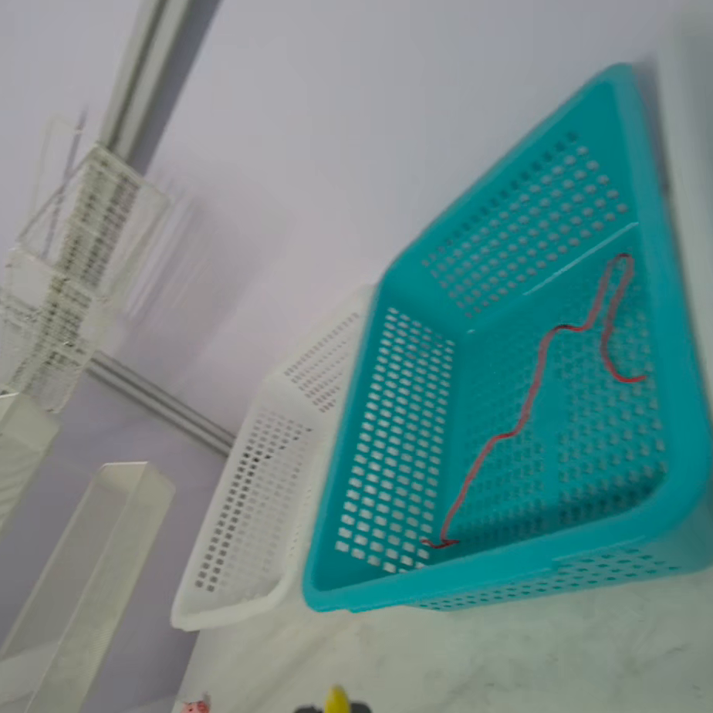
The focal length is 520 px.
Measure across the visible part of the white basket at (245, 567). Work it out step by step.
Physical span ≈ 35.3 cm
Opposite edges: (228, 623), (345, 299)
Span in the image = √((345 - 228)² + (623 - 299)²) = 344 px
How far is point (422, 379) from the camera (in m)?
0.498
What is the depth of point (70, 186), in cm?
59.5
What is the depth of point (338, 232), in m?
0.557
